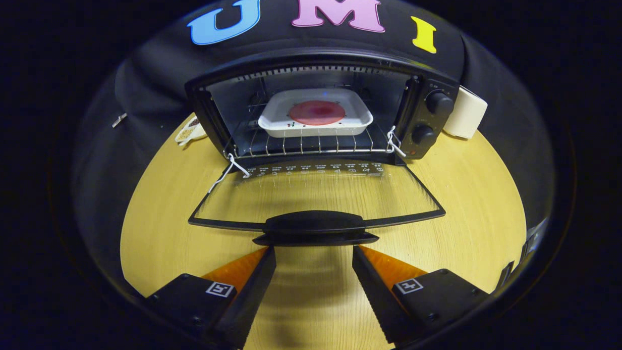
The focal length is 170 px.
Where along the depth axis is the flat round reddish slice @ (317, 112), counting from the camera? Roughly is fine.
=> 23 centimeters
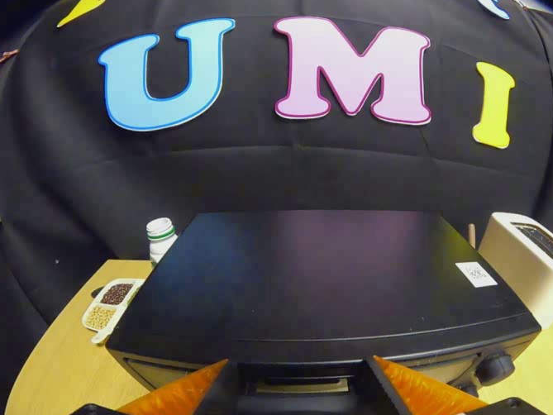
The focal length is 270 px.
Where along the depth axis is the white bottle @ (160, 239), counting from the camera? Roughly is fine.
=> 38 centimeters
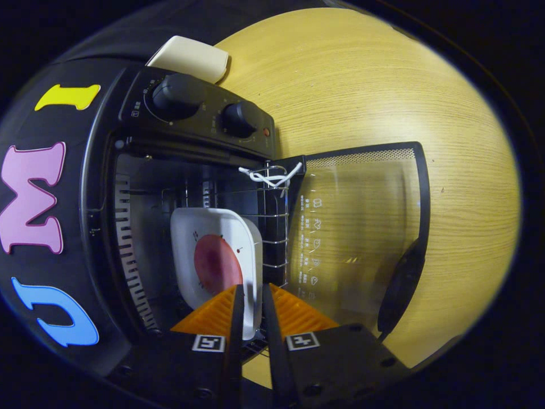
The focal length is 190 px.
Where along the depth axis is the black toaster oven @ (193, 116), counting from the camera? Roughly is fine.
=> 11 centimeters
